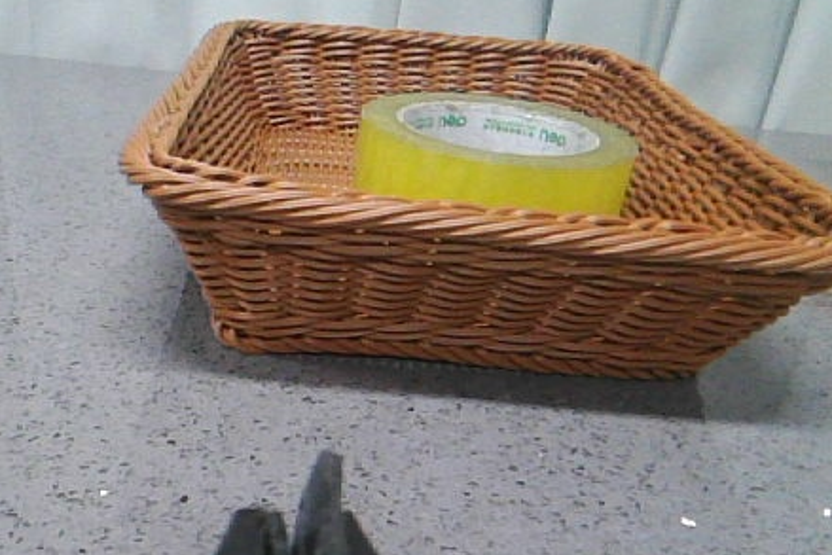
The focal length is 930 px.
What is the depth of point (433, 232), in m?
0.27
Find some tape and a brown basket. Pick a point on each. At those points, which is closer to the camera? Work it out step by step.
Tape: pixel (577, 160), depth ~ 34.4 cm
Brown basket: pixel (307, 264), depth ~ 28.6 cm
Comparison: 28.6 < 34.4
Closer to the camera: brown basket
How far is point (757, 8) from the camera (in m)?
0.73
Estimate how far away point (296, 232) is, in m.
0.27
